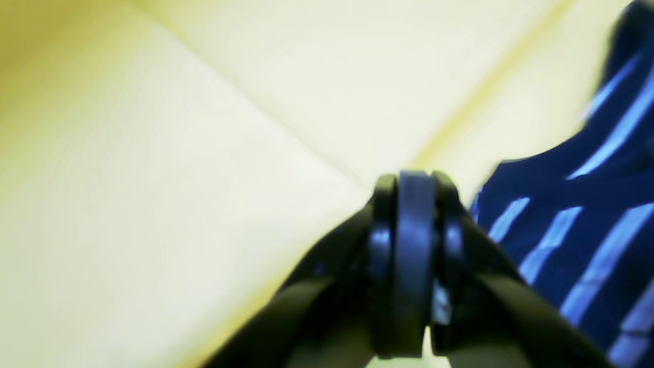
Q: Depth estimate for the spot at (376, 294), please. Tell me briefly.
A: The spot at (376, 294) lies at roughly 9.8 centimetres from the camera.
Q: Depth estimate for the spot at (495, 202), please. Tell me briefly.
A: The spot at (495, 202) lies at roughly 22.1 centimetres from the camera.
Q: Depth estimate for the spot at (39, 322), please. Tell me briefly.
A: The spot at (39, 322) lies at roughly 23.5 centimetres from the camera.
